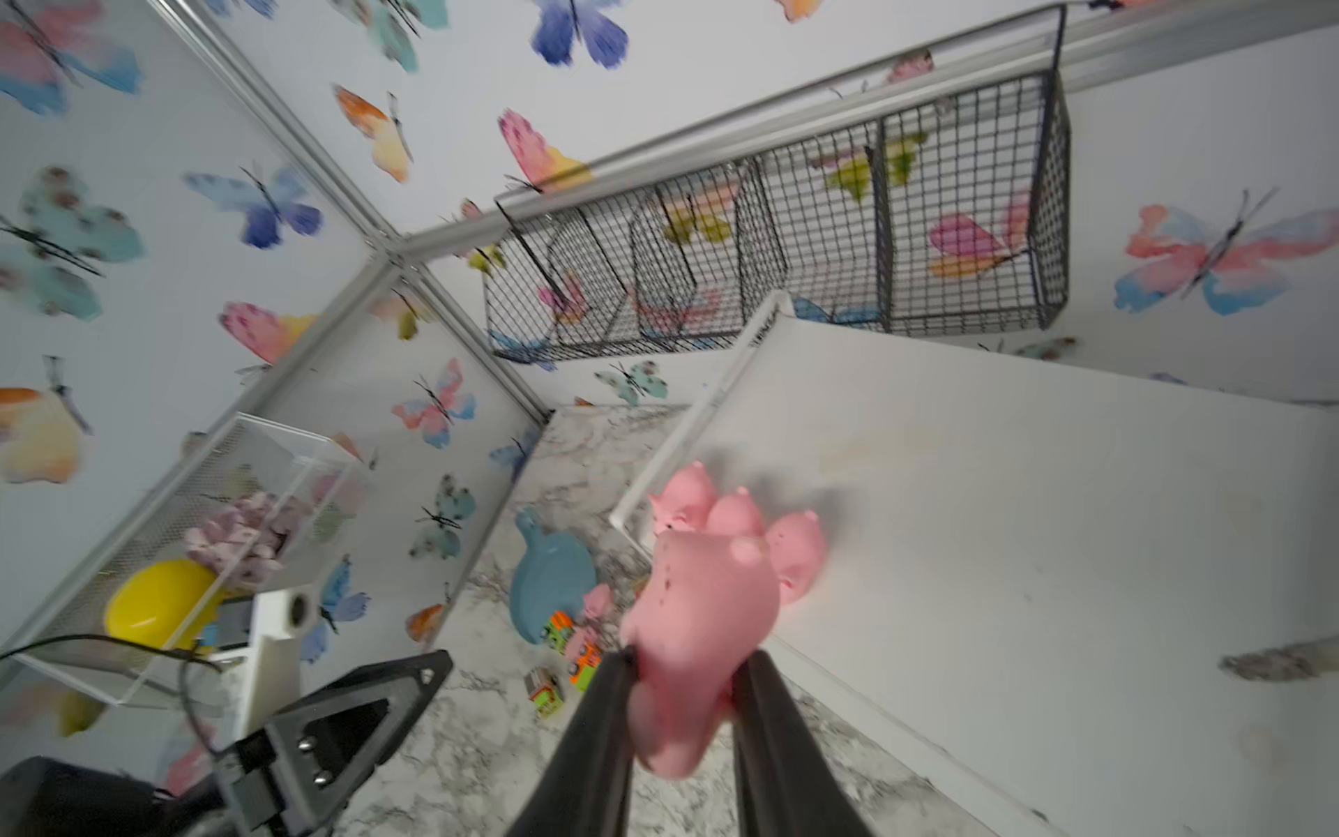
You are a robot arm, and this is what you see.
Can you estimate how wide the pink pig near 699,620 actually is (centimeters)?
2.7
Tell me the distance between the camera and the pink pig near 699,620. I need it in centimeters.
9.3
